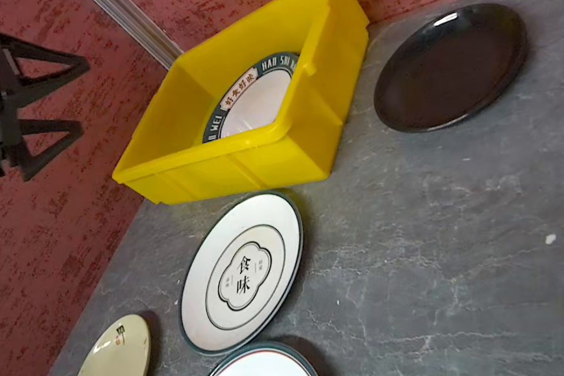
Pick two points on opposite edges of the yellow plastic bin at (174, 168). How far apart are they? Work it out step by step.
Actual size ≈ 38.4 cm
Edge pixels: (131, 187), (365, 50)
Apparent size = √((365 - 131)² + (187 - 50)²) = 271 px
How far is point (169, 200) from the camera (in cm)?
69.7
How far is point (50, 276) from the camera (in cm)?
73.7
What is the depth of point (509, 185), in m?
0.34
